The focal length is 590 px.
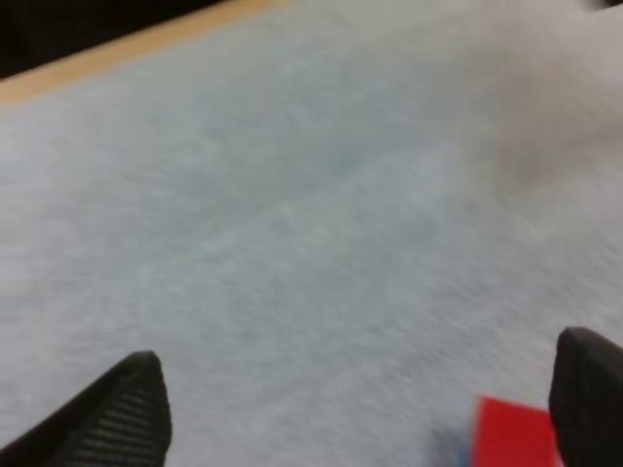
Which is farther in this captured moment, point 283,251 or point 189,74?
point 189,74

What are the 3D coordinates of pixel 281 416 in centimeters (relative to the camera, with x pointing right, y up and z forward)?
(-2.6, -10.9, 37.3)

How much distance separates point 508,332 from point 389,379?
0.083 m

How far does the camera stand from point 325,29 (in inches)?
23.03

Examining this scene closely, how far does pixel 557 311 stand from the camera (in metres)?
0.385

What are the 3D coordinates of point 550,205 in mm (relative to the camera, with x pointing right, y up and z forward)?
(163, 27, 429)

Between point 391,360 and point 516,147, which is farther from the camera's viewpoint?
point 516,147

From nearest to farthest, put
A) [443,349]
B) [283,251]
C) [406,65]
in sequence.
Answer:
[443,349], [283,251], [406,65]

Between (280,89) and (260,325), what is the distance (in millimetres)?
242

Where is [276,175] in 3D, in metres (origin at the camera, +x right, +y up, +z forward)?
(-0.039, 0.057, 0.489)

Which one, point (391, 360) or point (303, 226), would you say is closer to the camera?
point (391, 360)

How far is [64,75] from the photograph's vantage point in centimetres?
59.8

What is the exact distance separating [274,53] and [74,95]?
0.657ft

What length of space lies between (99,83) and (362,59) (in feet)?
0.855

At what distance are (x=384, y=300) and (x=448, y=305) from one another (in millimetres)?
43

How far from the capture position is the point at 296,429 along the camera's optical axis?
14.47 inches

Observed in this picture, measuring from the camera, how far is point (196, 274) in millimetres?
443

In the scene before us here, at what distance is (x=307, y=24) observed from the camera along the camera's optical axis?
23.38 inches

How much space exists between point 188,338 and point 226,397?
0.174ft

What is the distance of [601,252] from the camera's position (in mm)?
403

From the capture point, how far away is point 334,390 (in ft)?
1.243

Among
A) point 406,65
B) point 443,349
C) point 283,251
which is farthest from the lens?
point 406,65

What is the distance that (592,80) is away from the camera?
1.598 ft
